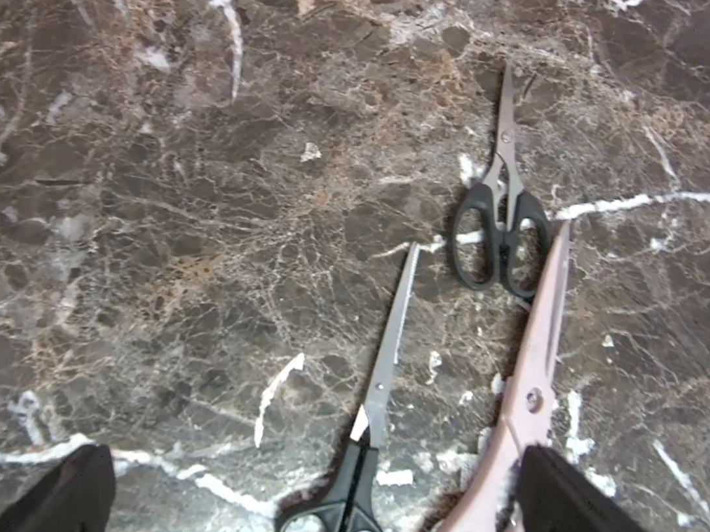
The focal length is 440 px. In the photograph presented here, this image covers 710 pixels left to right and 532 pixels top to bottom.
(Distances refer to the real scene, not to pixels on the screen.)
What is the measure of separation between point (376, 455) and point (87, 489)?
0.478ft

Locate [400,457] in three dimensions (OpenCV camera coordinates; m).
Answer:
(0.020, 0.084, 0.222)

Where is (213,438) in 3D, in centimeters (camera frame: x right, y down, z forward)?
(-6.3, 7.0, 19.5)

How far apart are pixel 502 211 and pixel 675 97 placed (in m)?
0.14

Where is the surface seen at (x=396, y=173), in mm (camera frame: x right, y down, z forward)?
(20, -45, 224)

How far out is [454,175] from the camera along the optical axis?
0.23m

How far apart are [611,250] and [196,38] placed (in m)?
0.25

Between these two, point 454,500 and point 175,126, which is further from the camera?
point 454,500

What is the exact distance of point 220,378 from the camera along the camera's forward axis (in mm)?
196

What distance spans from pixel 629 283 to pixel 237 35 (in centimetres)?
24.7

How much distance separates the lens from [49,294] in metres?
0.17

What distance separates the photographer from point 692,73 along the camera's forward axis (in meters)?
0.28

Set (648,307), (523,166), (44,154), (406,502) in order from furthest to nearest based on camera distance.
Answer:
1. (648,307)
2. (523,166)
3. (406,502)
4. (44,154)

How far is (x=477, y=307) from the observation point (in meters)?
0.24

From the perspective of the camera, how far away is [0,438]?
0.17 meters

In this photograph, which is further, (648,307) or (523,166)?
(648,307)

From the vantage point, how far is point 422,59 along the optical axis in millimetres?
229

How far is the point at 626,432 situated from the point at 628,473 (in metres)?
0.02

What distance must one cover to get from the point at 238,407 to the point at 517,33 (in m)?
0.24

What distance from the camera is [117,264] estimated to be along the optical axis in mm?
183

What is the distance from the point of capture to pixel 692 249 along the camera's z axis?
280 mm

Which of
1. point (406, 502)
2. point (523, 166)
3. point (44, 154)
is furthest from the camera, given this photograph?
point (523, 166)

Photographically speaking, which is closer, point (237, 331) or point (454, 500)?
point (237, 331)
